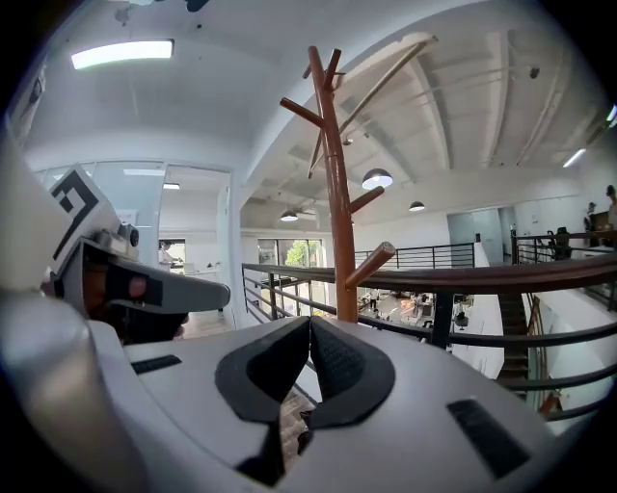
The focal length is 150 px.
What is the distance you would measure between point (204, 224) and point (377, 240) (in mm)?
6442

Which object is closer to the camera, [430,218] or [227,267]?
[227,267]

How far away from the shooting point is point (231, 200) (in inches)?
72.85

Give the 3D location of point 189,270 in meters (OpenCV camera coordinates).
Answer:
(-3.020, 0.612, 2.973)

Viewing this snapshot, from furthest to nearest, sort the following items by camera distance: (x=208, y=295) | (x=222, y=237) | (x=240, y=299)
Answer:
(x=222, y=237)
(x=240, y=299)
(x=208, y=295)

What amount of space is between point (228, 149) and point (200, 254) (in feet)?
10.977

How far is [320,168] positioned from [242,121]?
2205 millimetres

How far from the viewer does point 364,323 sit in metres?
0.616

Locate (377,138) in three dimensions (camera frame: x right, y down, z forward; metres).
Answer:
(1.496, -2.429, 2.679)

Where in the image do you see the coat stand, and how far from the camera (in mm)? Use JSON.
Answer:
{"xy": [336, 222], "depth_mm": 212}

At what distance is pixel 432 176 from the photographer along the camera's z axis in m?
3.934

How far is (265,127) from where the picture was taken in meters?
1.447

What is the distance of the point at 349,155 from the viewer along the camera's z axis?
330.7 cm

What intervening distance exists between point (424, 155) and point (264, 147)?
433.1 cm

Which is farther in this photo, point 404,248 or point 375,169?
point 404,248

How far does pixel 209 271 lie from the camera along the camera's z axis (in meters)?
3.187

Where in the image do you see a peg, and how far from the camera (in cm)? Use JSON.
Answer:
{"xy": [371, 265], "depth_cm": 14.9}

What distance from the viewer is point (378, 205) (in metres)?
5.653

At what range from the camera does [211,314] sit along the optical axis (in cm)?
236.0
